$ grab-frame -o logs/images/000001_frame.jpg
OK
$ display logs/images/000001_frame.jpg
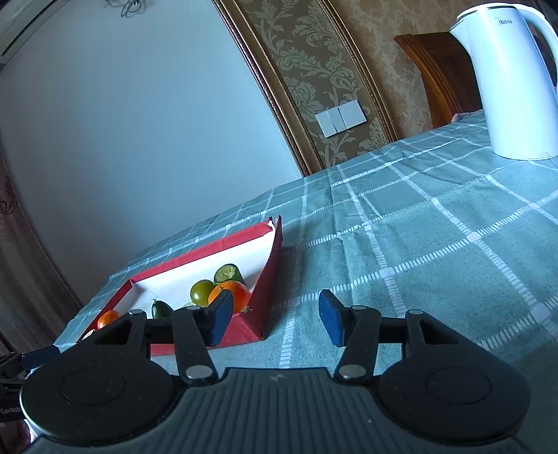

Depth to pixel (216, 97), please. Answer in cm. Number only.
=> 82.8
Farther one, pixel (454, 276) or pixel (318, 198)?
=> pixel (318, 198)
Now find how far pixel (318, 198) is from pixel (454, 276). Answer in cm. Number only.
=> 32.2
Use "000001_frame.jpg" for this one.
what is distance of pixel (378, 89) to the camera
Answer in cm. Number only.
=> 81.3
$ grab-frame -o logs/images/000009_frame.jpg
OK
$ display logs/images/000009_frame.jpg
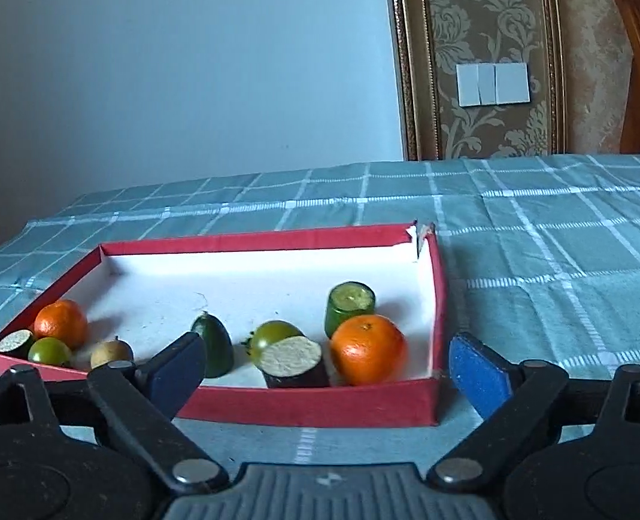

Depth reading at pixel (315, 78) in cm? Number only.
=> 87.0
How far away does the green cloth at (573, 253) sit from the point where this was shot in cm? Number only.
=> 35.3
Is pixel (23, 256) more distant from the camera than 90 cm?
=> No.
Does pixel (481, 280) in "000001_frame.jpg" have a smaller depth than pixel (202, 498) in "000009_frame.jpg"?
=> No.
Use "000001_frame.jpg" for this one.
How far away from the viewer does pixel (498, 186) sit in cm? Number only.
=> 22.1
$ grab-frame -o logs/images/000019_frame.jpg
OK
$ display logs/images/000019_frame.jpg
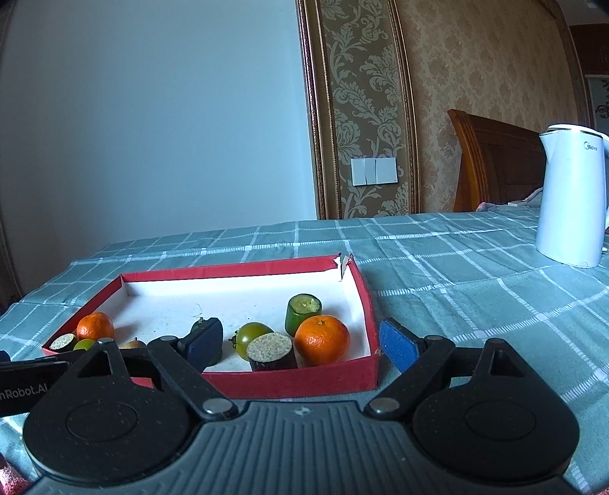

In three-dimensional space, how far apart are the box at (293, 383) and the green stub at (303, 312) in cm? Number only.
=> 7.9
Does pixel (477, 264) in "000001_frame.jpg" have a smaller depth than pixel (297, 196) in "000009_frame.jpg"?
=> Yes.
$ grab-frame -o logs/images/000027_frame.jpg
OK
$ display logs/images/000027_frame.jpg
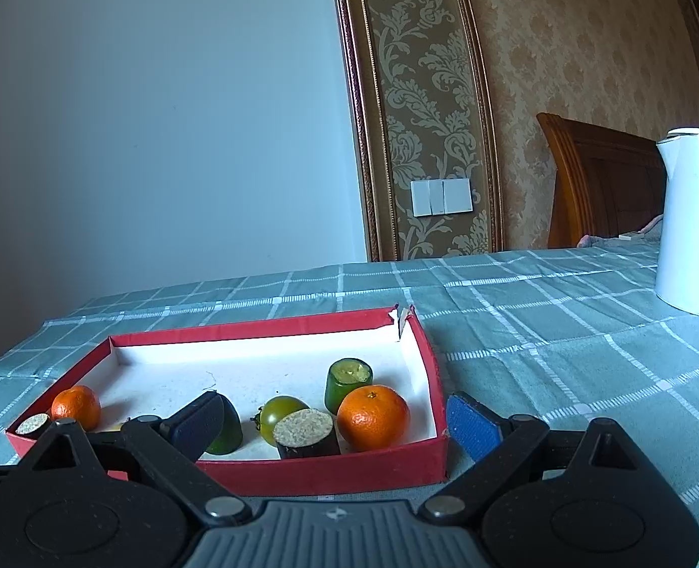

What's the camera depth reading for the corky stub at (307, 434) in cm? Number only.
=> 18.5
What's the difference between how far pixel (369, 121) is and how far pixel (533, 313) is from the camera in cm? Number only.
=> 43.6
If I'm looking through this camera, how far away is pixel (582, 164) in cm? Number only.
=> 97.8
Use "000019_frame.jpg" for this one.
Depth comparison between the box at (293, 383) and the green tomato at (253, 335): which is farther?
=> green tomato
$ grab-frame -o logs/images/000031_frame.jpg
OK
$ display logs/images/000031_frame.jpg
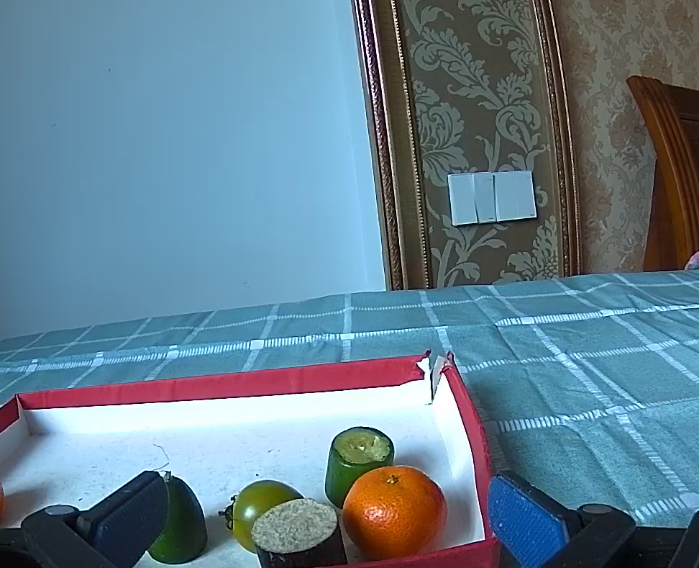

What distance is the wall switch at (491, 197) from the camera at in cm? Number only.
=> 92.8
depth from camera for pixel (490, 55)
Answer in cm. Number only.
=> 89.7
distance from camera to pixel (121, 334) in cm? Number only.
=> 64.1
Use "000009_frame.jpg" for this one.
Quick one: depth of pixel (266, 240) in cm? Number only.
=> 39.4
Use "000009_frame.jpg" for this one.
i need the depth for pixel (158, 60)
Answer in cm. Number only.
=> 82.9
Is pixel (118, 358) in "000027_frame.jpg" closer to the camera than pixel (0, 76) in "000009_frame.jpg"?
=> Yes.
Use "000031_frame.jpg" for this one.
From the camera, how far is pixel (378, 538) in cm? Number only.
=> 19.3
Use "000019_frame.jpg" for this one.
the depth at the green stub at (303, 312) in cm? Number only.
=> 24.8
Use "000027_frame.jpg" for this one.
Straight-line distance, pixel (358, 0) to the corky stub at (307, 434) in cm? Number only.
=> 96.9
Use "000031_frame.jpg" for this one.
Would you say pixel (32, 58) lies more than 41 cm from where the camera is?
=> Yes.
